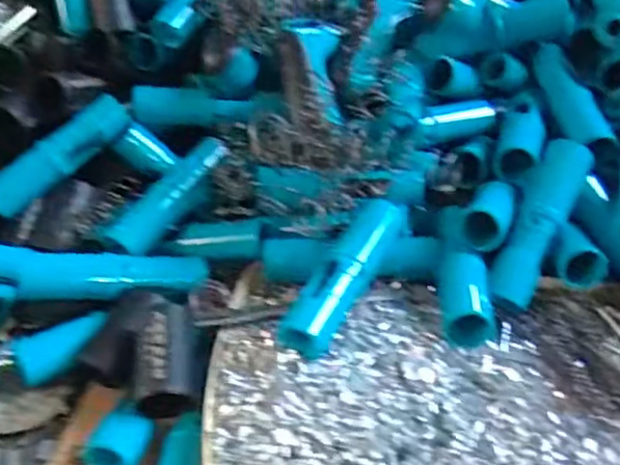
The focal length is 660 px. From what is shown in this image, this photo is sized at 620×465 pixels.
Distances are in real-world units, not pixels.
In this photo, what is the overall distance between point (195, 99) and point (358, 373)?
27.5cm

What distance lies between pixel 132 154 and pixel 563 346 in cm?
35.0

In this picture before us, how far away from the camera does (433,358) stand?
0.394 metres

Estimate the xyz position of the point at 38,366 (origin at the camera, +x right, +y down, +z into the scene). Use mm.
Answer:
(-172, 86, 423)

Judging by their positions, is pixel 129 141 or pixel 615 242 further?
pixel 129 141

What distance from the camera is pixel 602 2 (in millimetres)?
558

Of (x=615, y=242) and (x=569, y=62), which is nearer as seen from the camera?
(x=615, y=242)

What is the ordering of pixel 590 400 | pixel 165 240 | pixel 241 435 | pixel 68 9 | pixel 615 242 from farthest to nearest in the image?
1. pixel 68 9
2. pixel 165 240
3. pixel 615 242
4. pixel 590 400
5. pixel 241 435

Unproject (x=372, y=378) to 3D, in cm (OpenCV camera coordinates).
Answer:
(3.5, 8.1, 36.7)

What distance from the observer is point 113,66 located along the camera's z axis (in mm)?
562

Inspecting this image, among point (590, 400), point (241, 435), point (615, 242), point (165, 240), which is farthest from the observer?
point (165, 240)

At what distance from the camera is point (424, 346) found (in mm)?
400

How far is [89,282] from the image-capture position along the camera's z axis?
0.440 m

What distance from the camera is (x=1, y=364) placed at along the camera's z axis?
43.3cm

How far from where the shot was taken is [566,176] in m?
0.450

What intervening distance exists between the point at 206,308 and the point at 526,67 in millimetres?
335

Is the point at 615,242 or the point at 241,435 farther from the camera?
the point at 615,242

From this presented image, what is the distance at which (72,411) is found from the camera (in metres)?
0.420

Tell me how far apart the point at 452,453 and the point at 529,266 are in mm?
145

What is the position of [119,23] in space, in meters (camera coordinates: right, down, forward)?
(-0.165, -0.181, 0.575)

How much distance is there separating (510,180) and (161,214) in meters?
0.257

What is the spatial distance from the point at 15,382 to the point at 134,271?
10.3cm

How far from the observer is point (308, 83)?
19.91 inches
